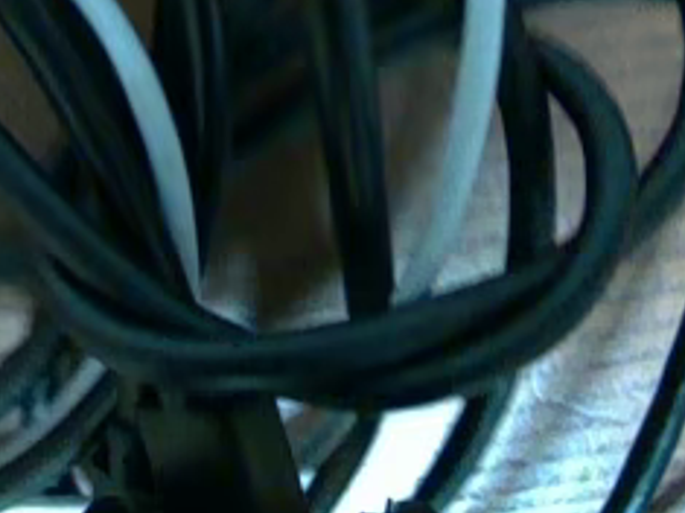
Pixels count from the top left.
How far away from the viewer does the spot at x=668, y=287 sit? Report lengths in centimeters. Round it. 13 cm.
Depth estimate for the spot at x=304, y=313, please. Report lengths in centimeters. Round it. 12 cm.
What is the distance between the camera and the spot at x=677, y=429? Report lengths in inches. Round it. 5 in.
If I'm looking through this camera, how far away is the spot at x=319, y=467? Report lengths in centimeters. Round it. 12 cm.
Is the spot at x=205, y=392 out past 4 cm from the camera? Yep.
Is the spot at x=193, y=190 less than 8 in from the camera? Yep.
